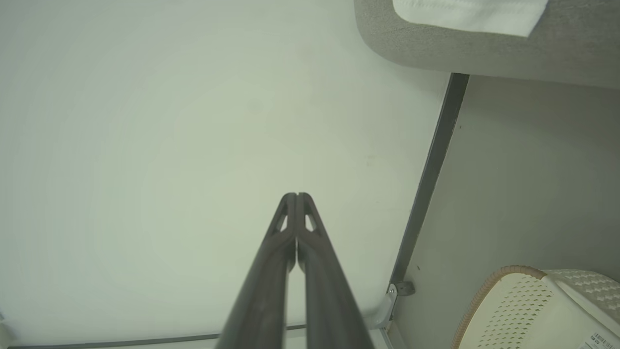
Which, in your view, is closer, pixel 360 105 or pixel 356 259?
pixel 360 105

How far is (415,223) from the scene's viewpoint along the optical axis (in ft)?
2.01

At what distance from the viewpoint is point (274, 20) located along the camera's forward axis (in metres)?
0.36

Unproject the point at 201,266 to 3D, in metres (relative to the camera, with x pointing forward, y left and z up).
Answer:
(0.537, 0.245, -0.207)

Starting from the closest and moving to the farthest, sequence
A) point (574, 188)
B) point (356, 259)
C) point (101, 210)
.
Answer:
point (574, 188) → point (101, 210) → point (356, 259)

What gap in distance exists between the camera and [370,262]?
2.150ft

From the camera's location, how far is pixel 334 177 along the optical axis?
50.8 cm

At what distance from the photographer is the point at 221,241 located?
0.52 m

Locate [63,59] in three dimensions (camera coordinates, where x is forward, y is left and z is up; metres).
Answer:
(0.320, 0.353, 0.165)

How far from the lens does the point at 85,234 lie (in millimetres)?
442

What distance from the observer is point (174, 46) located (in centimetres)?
34.6

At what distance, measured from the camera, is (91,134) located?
0.37 meters

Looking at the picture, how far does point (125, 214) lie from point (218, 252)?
0.645 ft

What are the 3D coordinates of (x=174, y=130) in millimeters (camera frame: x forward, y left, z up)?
(399, 227, 73)

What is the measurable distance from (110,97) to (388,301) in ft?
2.68

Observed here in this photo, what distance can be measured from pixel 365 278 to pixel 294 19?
640mm

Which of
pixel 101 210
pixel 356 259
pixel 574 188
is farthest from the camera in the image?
pixel 356 259

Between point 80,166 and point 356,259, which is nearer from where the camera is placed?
point 80,166

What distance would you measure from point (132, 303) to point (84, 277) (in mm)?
119

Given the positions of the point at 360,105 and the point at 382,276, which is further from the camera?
the point at 382,276

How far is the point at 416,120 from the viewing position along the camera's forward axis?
494mm

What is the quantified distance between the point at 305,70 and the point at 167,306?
0.62m

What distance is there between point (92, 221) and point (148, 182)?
13.9cm
